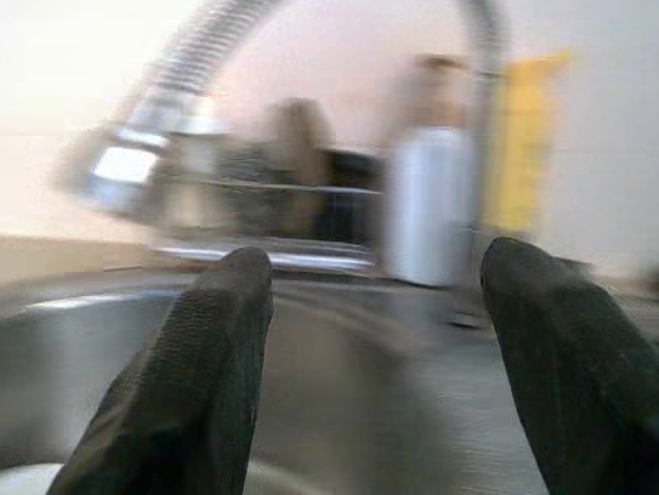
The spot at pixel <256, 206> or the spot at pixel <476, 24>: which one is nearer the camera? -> spot at pixel <476, 24>
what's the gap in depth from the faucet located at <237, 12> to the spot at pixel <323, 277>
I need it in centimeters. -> 16.3
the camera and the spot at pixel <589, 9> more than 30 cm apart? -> yes
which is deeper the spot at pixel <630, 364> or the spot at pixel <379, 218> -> spot at pixel <379, 218>
